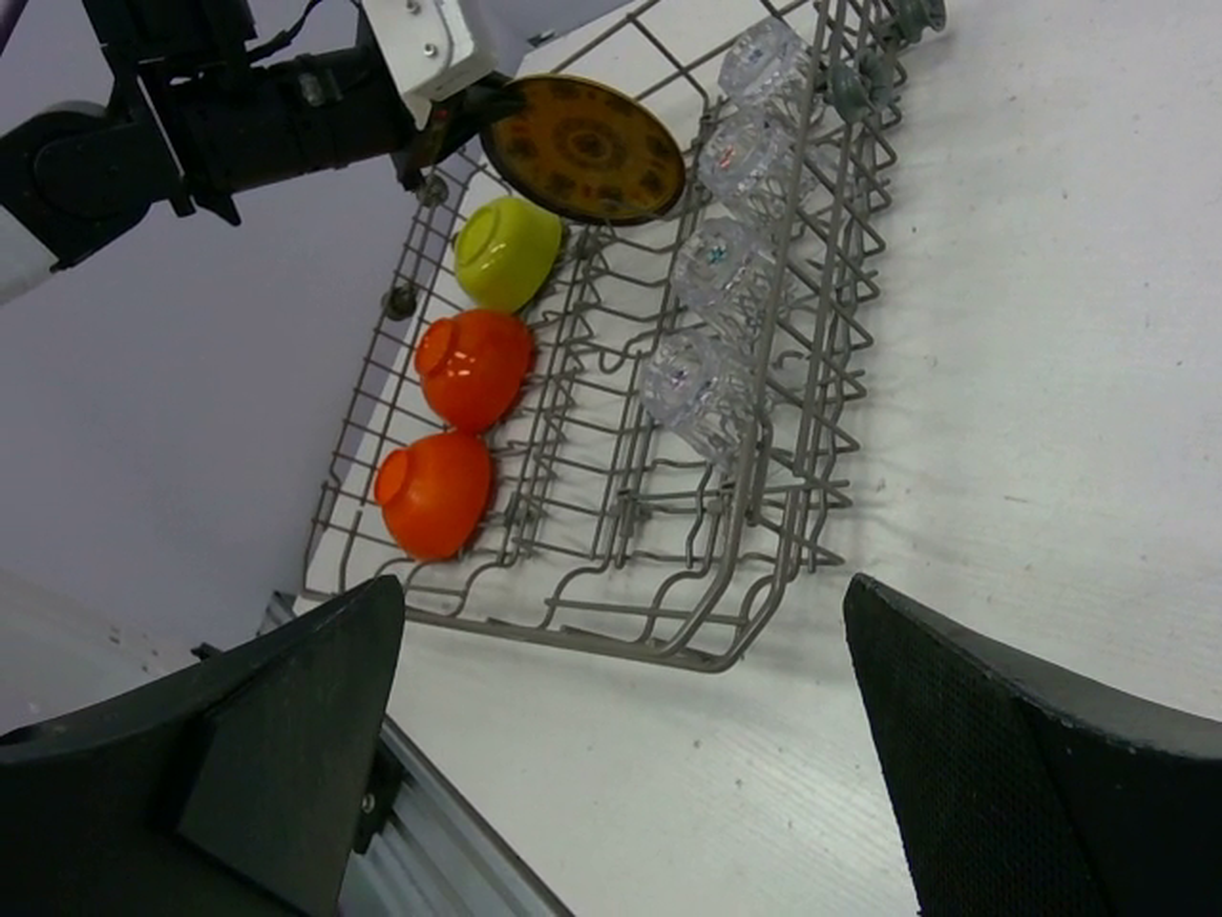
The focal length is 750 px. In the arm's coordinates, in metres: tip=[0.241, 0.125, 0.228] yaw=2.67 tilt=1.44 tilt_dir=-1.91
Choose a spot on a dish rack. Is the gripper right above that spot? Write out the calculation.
Dish rack: at (617, 545)
Spot straight below the gripper: (1018, 711)
Error right in the picture ≈ -0.210 m
Error up in the picture ≈ 0.131 m
Picture right, in the arm's axes = (cos(yaw), sin(yaw)) = (cos(2.67), sin(2.67)) = (-0.891, 0.454)
Picture up, in the arm's axes = (-sin(yaw), cos(yaw)) = (-0.454, -0.891)
Move = error right * picture right + error up * picture up = -0.210 * (-0.891, 0.454) + 0.131 * (-0.454, -0.891) = (0.128, -0.212) m
Target = tip + move = (0.241, 0.125) + (0.128, -0.212) = (0.369, -0.087) m
Length of the move = sqrt(0.128^2 + (-0.212)^2) = 0.248 m
Lined up (within 0.02 m)? 0.248 >= 0.02, so no
